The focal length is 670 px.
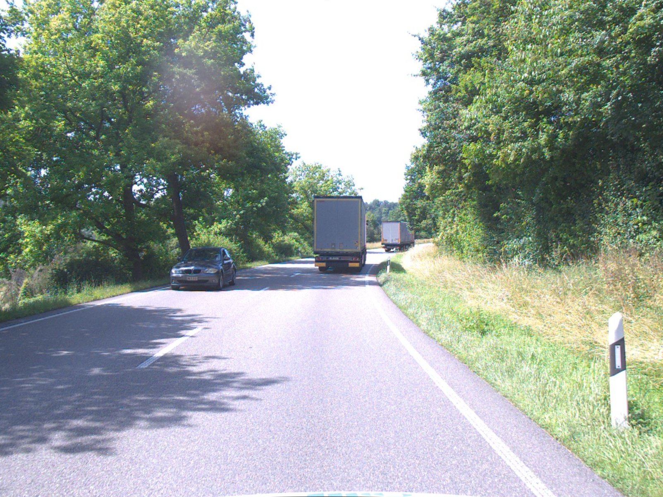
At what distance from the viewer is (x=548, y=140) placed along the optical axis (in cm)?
1647

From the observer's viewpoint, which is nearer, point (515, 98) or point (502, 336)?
point (502, 336)

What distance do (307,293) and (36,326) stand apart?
1035 cm

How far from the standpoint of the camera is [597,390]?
19.5 ft

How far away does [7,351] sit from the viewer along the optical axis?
32.1ft

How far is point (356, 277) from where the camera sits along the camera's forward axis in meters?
31.9

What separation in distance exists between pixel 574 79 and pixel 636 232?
11.7 ft

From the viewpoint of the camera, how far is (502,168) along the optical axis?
19.7m

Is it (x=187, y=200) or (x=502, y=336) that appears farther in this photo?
(x=187, y=200)

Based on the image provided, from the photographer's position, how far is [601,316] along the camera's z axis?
12033 millimetres

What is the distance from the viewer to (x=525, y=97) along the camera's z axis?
58.2ft

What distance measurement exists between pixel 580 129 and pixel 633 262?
4031 millimetres

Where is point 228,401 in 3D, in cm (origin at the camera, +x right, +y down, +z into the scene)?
(-100, 142, 653)

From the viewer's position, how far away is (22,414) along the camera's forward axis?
6061 millimetres

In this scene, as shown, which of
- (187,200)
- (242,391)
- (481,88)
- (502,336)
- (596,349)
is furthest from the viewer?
(187,200)

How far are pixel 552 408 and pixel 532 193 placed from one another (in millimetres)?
16984

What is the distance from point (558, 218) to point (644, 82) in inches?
257

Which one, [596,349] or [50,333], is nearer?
[596,349]

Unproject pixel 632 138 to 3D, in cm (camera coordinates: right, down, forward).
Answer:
(586, -205, 1305)

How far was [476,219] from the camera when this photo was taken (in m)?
30.1

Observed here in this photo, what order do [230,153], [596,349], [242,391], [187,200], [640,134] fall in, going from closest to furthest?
[242,391]
[596,349]
[640,134]
[230,153]
[187,200]

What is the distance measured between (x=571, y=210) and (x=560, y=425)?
14109 millimetres

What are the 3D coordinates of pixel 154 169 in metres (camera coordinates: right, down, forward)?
(-6.36, -2.71, 23.98)
